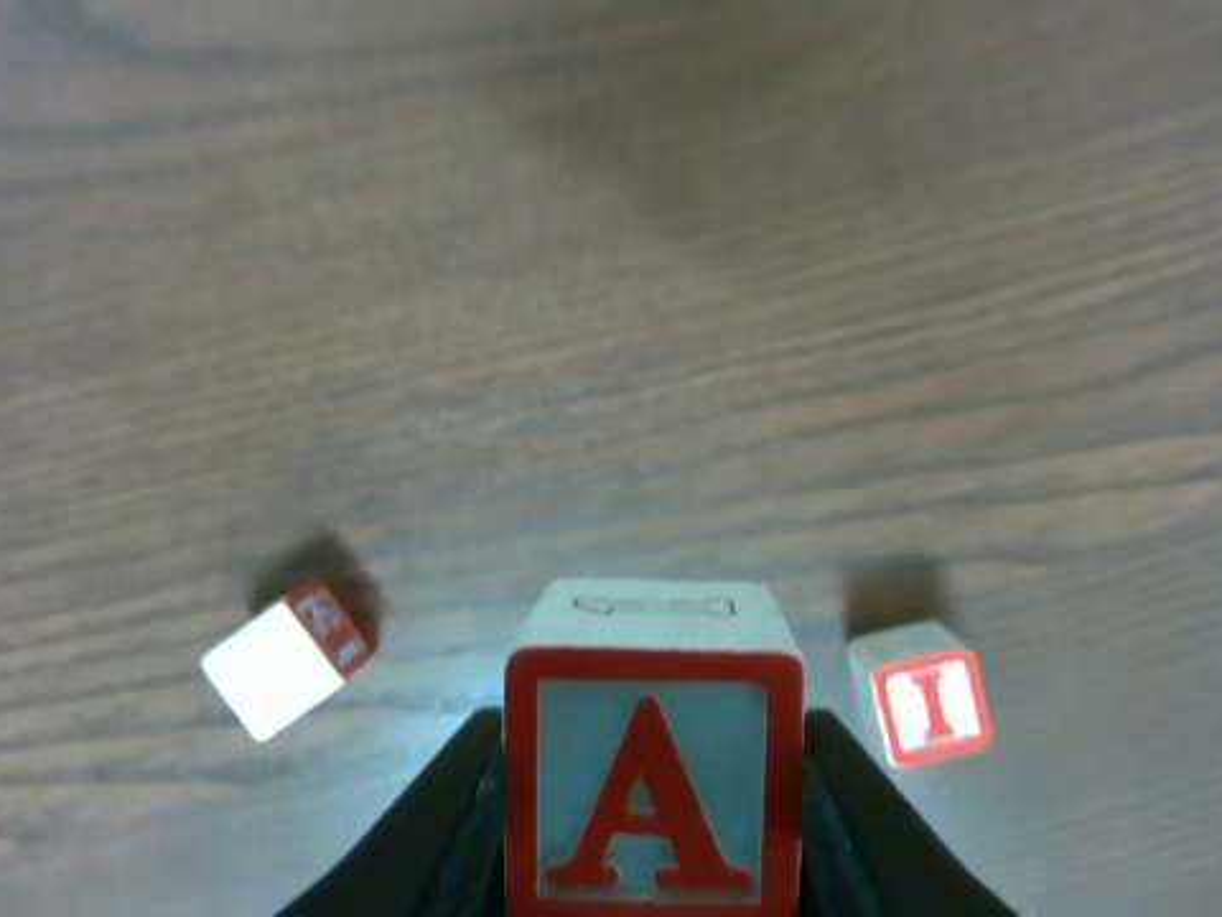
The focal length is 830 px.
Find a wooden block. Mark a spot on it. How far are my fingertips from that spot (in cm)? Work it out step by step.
Where the fingertips would meet: at (637, 751), depth ≈ 9.5 cm
Wooden block: at (920, 683), depth ≈ 23.6 cm
Ahead = object depth - fingertip depth = 23.6 - 9.5 = 14.1 cm
Right of the fingertips ≈ 7.9 cm
Down from the fingertips ≈ 3.1 cm
Distance = √(ahead² + right² + down²) = √(14.1² + 7.9² + 3.1²) = 16.5 cm
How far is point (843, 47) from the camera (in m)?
0.256
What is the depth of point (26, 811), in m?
0.270
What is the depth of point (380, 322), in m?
0.261
